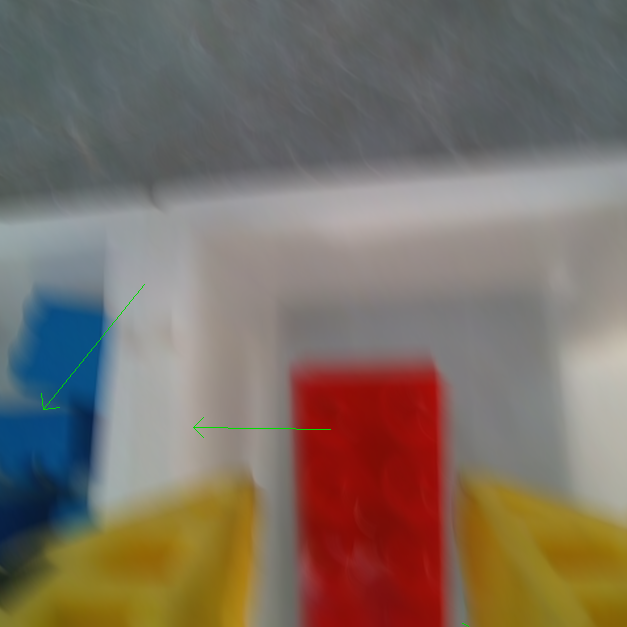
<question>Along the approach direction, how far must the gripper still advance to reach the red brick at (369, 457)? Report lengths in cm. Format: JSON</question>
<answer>{"estimate_cm": 0.9}</answer>
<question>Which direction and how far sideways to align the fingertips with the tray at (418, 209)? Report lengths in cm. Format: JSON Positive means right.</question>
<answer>{"right_cm": 1.3}</answer>
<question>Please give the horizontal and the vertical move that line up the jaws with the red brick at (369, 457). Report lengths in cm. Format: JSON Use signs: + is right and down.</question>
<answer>{"right_cm": 0.2, "down_cm": -0.2}</answer>
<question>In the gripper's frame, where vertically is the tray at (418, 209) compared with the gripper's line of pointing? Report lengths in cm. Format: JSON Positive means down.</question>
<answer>{"down_cm": -4.2}</answer>
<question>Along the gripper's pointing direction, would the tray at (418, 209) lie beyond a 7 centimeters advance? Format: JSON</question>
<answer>{"estimate": false}</answer>
